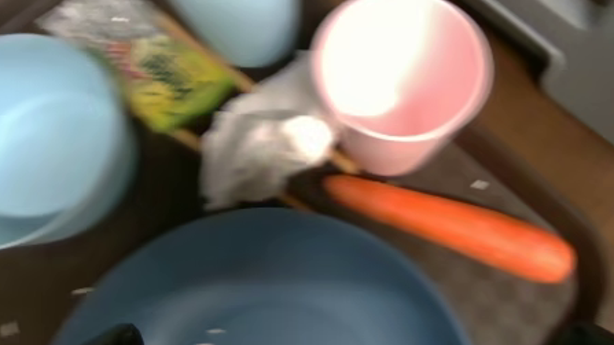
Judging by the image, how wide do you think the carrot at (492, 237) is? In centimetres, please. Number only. 2.4
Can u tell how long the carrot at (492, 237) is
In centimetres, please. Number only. 14.1
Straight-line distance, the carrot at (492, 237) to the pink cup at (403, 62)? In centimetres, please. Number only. 10.3
